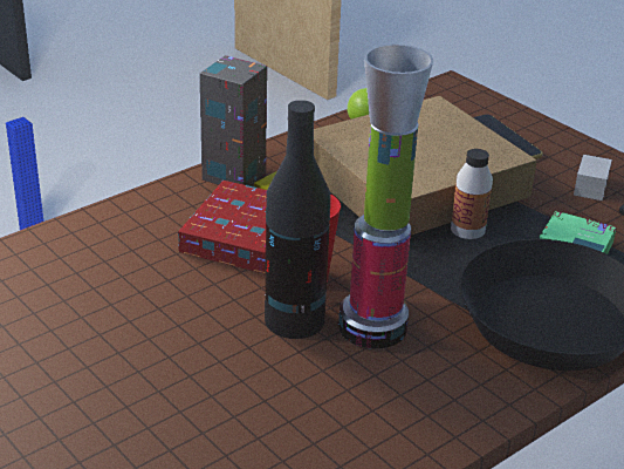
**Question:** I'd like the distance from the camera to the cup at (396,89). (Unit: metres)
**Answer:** 1.21 m

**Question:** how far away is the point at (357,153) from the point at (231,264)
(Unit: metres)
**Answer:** 0.28 m

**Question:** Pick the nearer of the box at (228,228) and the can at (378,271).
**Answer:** the can

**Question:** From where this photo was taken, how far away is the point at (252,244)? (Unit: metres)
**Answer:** 1.51 m

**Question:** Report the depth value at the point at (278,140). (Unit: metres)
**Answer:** 1.82 m

